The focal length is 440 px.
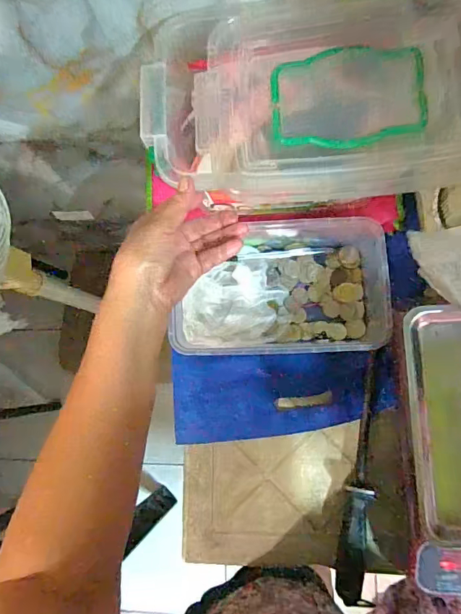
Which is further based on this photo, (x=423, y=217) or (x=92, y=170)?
(x=92, y=170)

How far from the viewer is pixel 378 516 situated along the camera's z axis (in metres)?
0.54

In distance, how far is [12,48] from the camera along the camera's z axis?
523 millimetres

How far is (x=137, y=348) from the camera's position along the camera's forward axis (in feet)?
1.17

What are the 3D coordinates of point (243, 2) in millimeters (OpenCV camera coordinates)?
(14, -319, 463)

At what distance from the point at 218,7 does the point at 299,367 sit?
0.42 meters

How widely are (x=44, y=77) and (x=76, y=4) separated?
0.13 metres

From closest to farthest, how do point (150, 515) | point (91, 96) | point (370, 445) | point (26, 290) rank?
point (370, 445), point (91, 96), point (26, 290), point (150, 515)

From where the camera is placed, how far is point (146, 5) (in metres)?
0.46

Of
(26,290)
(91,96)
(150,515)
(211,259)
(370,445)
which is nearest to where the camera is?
(211,259)

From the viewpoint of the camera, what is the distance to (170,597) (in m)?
1.11

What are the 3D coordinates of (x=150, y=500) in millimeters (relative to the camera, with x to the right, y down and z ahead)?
(-212, 513, 1172)

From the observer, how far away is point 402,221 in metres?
0.57

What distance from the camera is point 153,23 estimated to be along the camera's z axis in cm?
47.7

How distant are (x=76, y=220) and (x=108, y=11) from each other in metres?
0.58

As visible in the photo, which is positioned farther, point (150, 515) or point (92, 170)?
point (150, 515)

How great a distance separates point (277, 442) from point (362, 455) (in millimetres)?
106

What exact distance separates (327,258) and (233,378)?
0.20 metres

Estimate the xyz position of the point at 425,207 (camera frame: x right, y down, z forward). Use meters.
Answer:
(0.257, -0.131, 0.582)

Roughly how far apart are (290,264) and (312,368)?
14.2 cm

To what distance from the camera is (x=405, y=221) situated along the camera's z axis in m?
0.57

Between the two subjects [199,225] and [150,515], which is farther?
[150,515]

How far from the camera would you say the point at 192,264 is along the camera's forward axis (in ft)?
1.38
